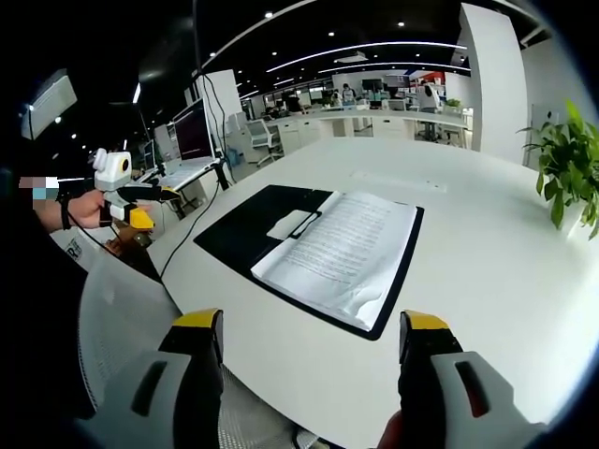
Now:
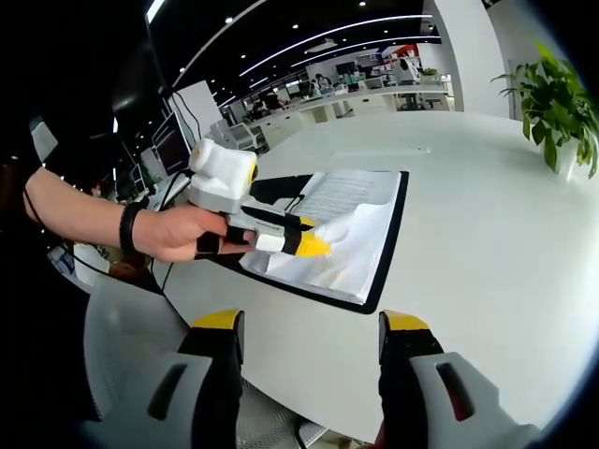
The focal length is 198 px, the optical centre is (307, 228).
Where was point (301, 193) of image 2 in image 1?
[319, 209]
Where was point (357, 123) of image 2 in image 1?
[378, 145]
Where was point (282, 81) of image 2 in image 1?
[306, 85]
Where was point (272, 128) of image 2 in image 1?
[289, 130]
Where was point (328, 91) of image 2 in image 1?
[350, 103]
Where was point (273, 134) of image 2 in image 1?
[289, 136]
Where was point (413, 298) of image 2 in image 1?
hidden
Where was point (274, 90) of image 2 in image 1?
[297, 92]
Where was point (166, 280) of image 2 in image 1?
[165, 268]
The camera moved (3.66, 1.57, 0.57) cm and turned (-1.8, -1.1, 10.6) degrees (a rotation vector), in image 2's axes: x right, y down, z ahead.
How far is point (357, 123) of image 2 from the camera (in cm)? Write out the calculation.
Same point in image 1: (378, 145)
Lens distortion: too large to triangulate
Estimated depth ≈ 84.2 cm
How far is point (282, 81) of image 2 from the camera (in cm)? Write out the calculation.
Same point in image 1: (306, 85)
Lens distortion: too large to triangulate
Estimated depth ≈ 450.3 cm
